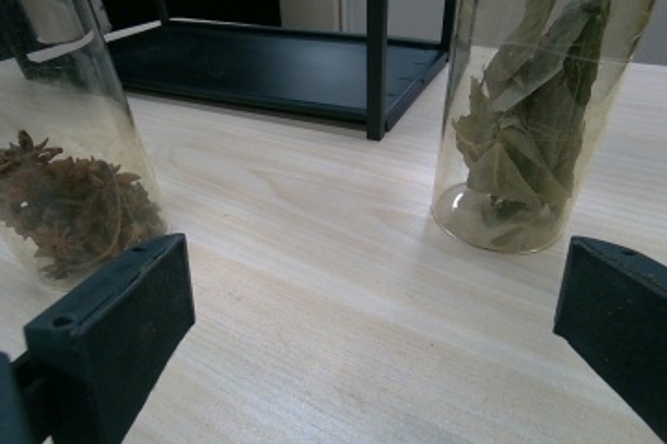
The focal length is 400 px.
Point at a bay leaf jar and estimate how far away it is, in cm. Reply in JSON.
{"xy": [541, 58], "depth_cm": 13.8}
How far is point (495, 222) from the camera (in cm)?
17.9
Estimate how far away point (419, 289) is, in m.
0.17
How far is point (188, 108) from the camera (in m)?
0.34
